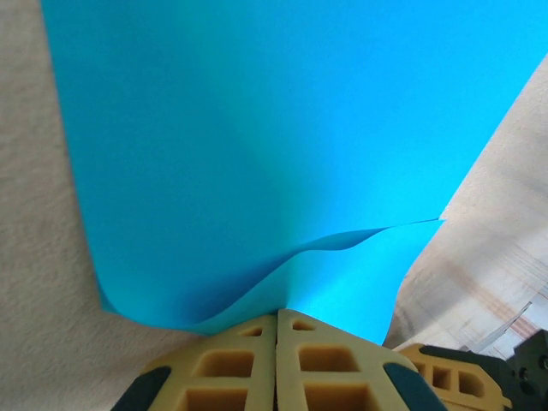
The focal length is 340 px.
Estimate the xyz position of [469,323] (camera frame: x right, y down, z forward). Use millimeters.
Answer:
(186, 112, 309)

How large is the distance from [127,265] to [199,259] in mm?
14

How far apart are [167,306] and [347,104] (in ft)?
0.175

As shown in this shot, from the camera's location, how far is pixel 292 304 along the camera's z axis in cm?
9.3

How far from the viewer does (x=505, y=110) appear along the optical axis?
0.098m

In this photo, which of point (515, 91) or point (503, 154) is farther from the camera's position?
point (503, 154)

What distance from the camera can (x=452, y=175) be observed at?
104mm

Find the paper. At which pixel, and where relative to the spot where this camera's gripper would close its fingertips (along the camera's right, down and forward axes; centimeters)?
[258, 128], offset (-0.3, -4.7, -3.8)

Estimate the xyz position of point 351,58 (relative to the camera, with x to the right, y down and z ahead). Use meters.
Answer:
(0.014, -0.025, 0.058)

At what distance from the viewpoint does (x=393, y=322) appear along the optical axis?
16.4 centimetres

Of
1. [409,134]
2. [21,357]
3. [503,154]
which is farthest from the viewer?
[503,154]

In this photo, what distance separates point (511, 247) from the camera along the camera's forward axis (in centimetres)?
21.5

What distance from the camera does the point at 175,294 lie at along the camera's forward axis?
0.067 meters

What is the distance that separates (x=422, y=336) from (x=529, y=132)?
16.1 cm

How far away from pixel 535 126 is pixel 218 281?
0.122m

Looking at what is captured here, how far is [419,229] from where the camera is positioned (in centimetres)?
11.3

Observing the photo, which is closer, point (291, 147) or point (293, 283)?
point (291, 147)

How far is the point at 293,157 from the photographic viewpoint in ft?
0.211
